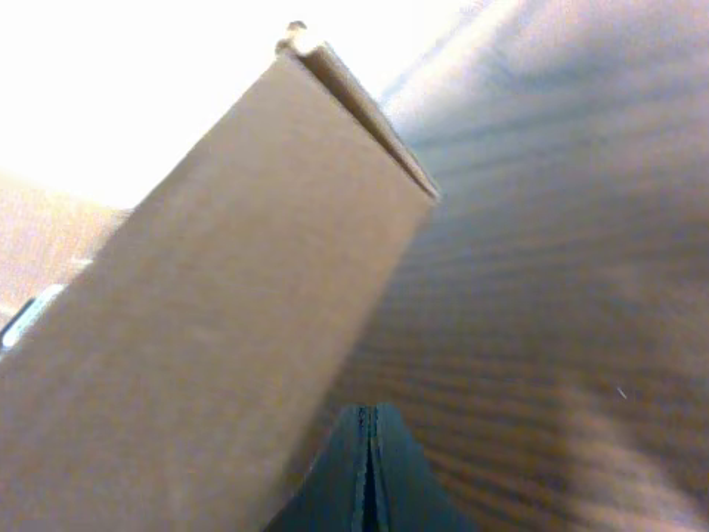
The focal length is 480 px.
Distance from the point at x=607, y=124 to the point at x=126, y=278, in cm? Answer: 14.3 centimeters
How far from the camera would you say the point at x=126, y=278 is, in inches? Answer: 3.6 inches
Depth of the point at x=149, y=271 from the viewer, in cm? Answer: 9.3 centimeters
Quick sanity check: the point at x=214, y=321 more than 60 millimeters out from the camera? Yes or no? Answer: Yes
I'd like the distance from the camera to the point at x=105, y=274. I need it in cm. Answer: 8.9 centimeters
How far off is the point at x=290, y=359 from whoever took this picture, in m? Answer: 0.113 meters
